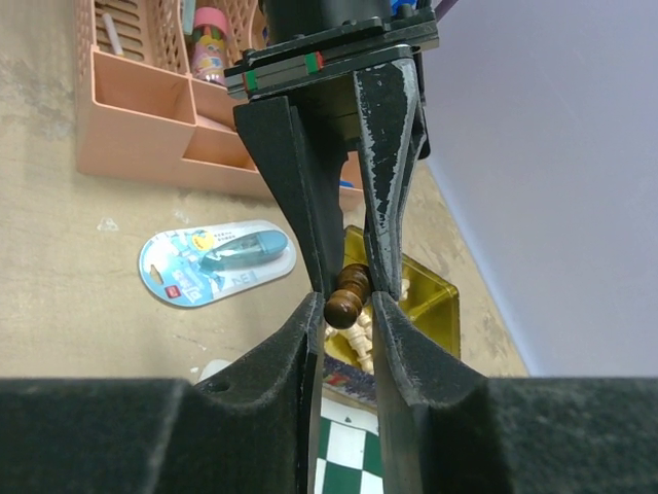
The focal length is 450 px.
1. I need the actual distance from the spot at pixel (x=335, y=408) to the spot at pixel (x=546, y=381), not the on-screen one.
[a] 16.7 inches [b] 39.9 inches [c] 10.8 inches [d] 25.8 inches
[a] 16.7 inches
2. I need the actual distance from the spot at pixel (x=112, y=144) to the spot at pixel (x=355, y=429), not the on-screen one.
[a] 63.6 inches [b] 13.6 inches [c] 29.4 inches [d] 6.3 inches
[b] 13.6 inches
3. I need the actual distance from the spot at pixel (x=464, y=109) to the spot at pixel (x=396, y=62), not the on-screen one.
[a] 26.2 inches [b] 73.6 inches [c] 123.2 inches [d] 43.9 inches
[a] 26.2 inches
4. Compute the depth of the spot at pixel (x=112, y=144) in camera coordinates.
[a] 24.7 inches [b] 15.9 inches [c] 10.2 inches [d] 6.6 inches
[b] 15.9 inches
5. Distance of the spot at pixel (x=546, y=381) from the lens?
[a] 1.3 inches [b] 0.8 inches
[a] 1.3 inches
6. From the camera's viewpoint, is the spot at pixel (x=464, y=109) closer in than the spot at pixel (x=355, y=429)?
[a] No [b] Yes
[a] No
